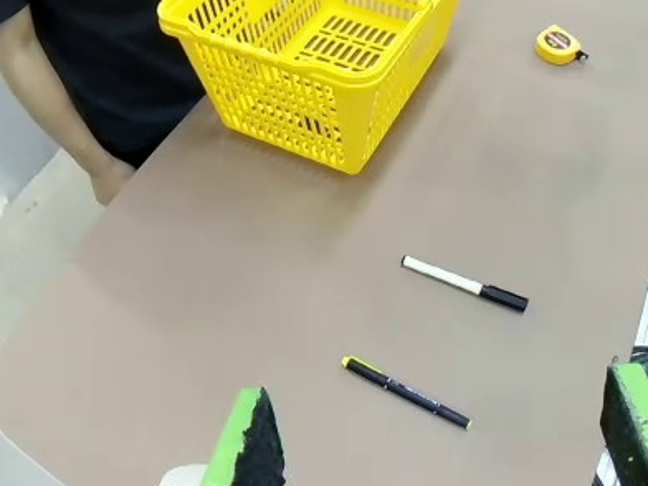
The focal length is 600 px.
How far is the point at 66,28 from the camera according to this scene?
2.376 ft

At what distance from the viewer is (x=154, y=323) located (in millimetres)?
603

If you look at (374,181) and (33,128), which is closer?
(374,181)

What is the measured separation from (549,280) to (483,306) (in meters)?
0.081

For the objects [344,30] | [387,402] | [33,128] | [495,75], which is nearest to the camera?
[387,402]

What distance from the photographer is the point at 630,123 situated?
0.711 metres

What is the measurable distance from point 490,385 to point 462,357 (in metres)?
0.039

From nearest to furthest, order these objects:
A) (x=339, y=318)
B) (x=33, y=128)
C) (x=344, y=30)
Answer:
(x=339, y=318)
(x=344, y=30)
(x=33, y=128)

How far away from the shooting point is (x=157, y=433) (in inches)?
21.23

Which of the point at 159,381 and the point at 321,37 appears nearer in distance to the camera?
the point at 159,381

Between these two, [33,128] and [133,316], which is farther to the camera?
[33,128]

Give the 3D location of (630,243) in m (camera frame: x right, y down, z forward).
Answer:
(0.345, 0.004, 0.615)

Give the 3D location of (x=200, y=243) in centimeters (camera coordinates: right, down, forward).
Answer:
(-13.5, 0.2, 64.8)

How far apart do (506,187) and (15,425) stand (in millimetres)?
602

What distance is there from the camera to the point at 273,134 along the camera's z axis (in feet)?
2.238

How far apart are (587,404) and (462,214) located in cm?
24.9

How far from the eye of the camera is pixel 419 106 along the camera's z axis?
73.9 centimetres

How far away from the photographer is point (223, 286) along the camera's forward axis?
0.619 metres

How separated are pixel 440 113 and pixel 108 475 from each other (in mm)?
565

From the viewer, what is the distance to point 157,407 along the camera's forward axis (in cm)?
55.4

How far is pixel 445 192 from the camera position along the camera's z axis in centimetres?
66.6

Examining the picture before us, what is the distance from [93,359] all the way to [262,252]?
0.213 m

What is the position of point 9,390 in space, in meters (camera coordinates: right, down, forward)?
(-0.339, 0.159, 0.568)
